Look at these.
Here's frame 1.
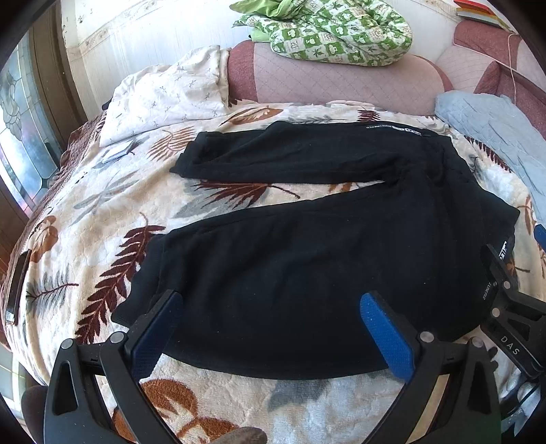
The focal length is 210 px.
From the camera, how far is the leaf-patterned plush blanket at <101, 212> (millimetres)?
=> 220
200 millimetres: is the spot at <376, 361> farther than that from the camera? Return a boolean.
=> false
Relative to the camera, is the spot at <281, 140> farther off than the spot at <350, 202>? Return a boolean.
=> true
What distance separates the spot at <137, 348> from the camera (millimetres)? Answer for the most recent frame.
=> 57
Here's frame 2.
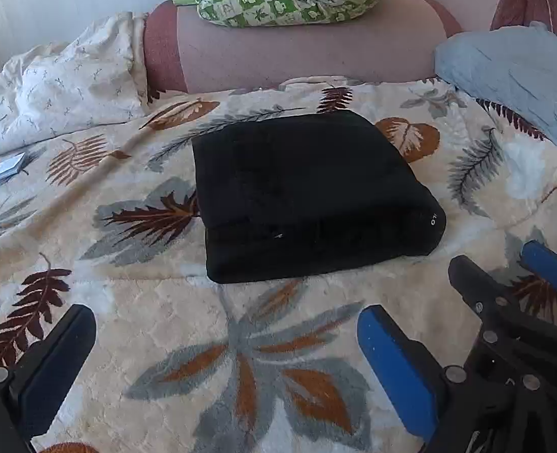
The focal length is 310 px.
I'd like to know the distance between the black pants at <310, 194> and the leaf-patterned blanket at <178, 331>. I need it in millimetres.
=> 143
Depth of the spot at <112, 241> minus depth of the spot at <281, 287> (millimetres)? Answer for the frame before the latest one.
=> 45
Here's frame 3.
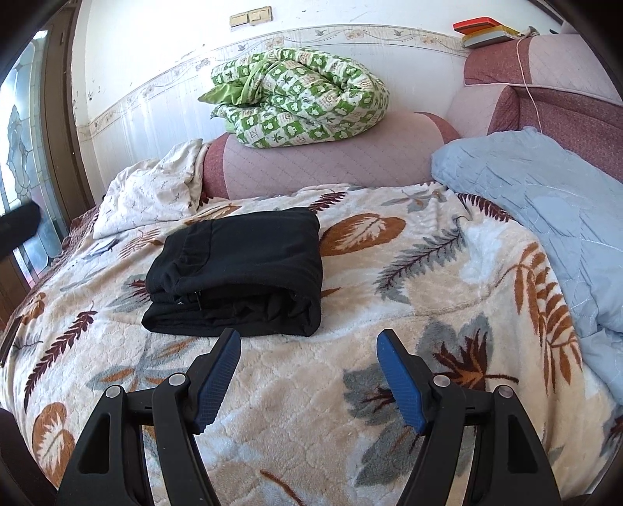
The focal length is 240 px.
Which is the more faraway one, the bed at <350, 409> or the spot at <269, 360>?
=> spot at <269, 360>
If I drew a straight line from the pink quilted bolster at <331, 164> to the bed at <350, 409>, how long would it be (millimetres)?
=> 567
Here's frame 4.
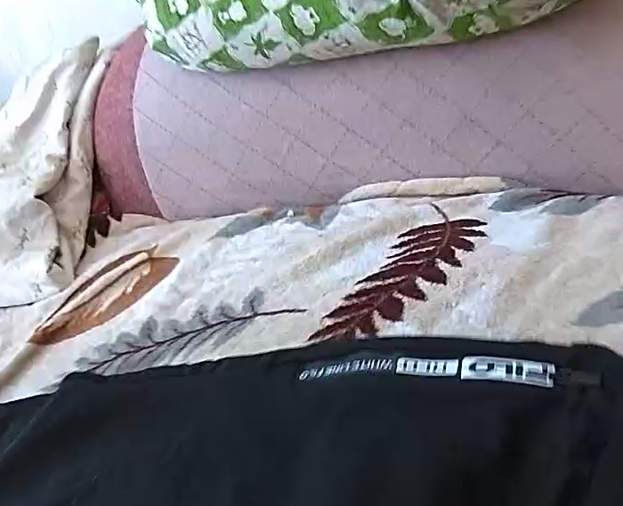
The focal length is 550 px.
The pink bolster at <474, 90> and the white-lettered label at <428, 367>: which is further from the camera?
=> pink bolster
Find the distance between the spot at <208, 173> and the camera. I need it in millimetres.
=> 521
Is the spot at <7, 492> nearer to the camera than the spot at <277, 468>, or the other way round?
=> spot at <277, 468>
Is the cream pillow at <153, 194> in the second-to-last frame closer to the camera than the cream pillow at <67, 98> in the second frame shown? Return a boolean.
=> false
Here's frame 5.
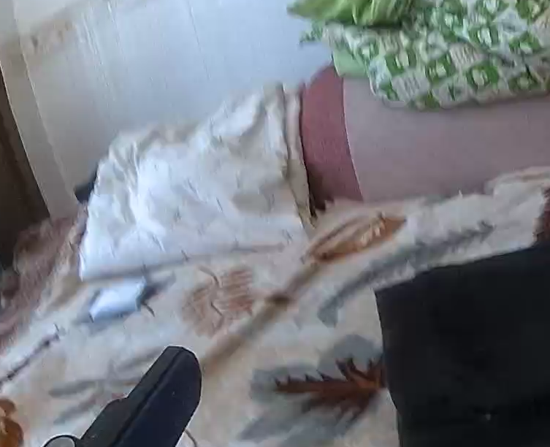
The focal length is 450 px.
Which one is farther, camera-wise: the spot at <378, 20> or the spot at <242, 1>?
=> spot at <242, 1>
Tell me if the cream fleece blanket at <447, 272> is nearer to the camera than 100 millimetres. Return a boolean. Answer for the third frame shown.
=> false
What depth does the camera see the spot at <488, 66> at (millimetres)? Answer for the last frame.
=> 548
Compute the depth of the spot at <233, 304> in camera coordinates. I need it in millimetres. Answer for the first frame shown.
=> 153
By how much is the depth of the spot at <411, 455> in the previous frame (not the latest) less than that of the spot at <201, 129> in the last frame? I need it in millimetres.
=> 596
